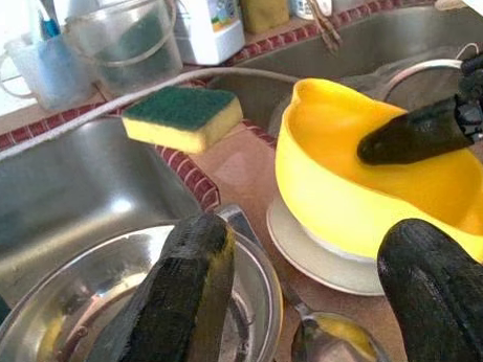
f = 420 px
> To bring the sponge at (x=183, y=119) to the yellow bowl at (x=349, y=201), is the motion to the right or to the left in the image?
right
> in the frame, does the steel bowl at (x=41, y=344) sit left or right of the sponge at (x=183, y=119)?
left
> The yellow bowl at (x=349, y=201) is where the sponge at (x=183, y=119) needs to go. Does it have to move closer to the camera or farther from the camera?
closer
> Up or down in the image: which way must the steel bowl at (x=41, y=344) move to reach the yellow bowl at (x=349, y=201)?
up
> For reaching the steel bowl at (x=41, y=344), does the sponge at (x=183, y=119) go up or down in the picture?
down
> i need to know: does the sponge at (x=183, y=119) go farther from the camera or closer to the camera when it's moved to the steel bowl at (x=41, y=344)?
closer
